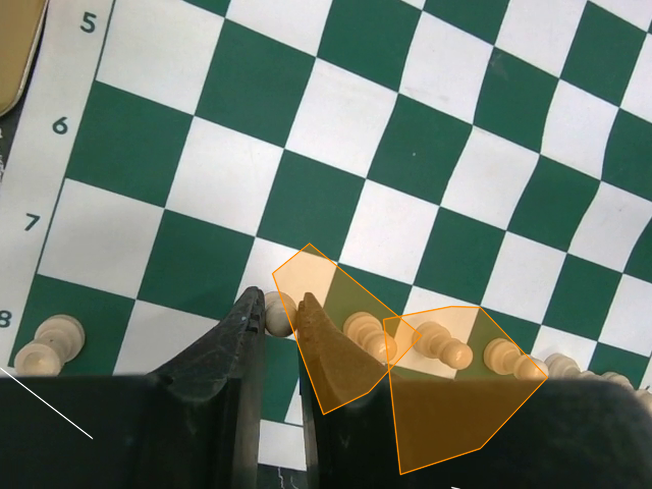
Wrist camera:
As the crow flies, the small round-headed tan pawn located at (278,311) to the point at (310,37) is 4 inches.
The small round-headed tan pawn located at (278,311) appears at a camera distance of 6 inches.
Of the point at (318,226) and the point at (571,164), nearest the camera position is the point at (318,226).
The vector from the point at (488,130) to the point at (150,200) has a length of 6 inches.
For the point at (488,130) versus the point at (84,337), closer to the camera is the point at (84,337).
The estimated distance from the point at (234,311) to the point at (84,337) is 3 inches.
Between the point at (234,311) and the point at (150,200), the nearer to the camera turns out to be the point at (234,311).
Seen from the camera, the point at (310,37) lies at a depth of 7 inches.
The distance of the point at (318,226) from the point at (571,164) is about 5 inches.
